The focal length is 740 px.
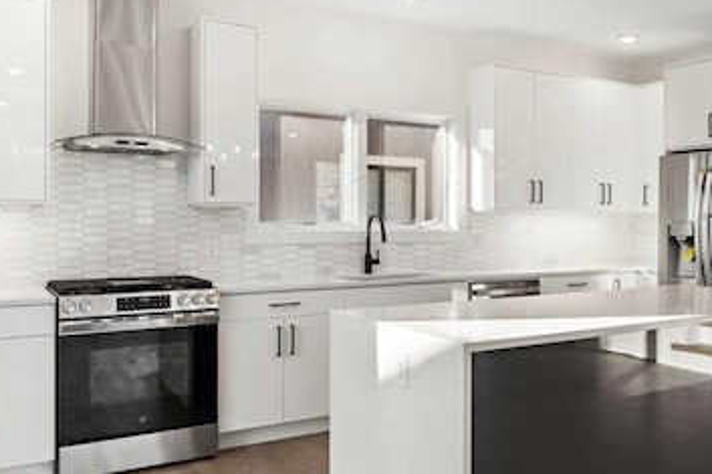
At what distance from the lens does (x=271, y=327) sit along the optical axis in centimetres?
437

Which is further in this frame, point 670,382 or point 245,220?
point 245,220

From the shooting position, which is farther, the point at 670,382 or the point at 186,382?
the point at 186,382

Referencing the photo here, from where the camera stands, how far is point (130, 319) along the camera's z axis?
396 cm

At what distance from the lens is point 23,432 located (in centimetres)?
383

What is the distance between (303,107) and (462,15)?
1286 mm

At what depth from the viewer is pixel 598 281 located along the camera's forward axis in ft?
18.1

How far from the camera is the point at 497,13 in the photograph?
504 centimetres

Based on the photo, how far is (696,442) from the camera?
3.25 m

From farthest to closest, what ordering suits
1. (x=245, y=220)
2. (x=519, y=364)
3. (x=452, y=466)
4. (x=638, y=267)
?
(x=638, y=267) → (x=245, y=220) → (x=519, y=364) → (x=452, y=466)

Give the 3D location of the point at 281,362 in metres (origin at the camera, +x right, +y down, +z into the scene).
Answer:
(-0.42, 0.72, 4.39)

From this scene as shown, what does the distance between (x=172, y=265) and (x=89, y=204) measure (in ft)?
1.88

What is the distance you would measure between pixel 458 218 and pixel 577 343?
279 cm

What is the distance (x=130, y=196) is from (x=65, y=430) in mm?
1361

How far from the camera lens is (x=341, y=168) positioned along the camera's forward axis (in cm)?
521

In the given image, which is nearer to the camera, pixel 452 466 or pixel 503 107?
pixel 452 466

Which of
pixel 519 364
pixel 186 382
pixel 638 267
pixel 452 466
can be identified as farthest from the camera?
pixel 638 267

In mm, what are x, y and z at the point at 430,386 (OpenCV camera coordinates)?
(243, 479, 2372)

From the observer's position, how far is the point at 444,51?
5.54m

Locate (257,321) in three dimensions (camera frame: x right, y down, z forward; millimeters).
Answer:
(-545, 481, 4344)

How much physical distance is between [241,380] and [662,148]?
3.91 m

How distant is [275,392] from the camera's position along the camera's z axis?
4.39 meters

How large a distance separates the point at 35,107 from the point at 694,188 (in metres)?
4.07
